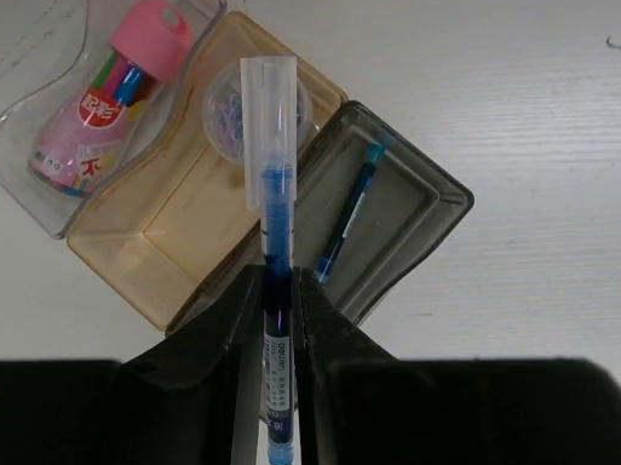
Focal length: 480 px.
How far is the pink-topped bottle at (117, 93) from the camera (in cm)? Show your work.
Real span ≈ 12.9 cm
Edge pixels: (52, 185), (177, 11)
Apparent span = √((177 − 52)² + (185 − 11)²) = 214 px
Depth = focal length × real span ÷ apparent span = 480 × 12.9 ÷ 214 = 28.9 cm
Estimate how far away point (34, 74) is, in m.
0.338
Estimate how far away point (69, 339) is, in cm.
34.5
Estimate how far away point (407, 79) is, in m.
0.292
